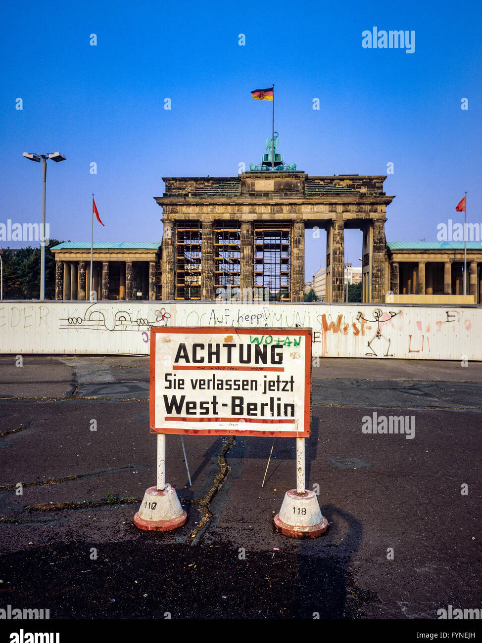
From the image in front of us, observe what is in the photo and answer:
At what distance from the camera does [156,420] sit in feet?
12.8

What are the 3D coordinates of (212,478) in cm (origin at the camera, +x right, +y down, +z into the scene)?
(-33, 181, 469)

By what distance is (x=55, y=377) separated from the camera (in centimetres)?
1112

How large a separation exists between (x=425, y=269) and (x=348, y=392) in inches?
1934

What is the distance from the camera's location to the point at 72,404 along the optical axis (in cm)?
811

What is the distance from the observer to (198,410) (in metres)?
3.87

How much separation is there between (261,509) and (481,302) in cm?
5698

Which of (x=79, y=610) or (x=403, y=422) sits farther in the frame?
(x=403, y=422)

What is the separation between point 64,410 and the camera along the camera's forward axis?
7.64 meters

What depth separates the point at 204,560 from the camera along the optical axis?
3062mm

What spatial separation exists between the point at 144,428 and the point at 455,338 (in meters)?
12.8

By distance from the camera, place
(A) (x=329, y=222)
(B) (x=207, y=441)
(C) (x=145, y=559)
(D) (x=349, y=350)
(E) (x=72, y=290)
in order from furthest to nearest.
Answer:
(E) (x=72, y=290) > (A) (x=329, y=222) > (D) (x=349, y=350) > (B) (x=207, y=441) > (C) (x=145, y=559)

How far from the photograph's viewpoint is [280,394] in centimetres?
384

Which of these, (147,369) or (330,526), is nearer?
(330,526)

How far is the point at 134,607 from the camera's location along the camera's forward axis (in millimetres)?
2506

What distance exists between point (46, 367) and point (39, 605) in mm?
11508

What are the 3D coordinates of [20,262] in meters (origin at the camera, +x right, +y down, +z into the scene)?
(-40.44, -10.83, 74.59)

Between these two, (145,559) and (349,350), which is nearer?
(145,559)

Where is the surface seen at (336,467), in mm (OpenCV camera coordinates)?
(1179, 1801, 4998)

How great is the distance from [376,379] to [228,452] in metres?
7.09

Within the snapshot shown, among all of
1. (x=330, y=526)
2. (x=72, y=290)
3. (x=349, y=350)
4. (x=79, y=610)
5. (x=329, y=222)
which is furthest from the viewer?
(x=72, y=290)

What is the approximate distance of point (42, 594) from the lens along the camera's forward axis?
2.65 metres

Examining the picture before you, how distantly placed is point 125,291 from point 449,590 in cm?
5584
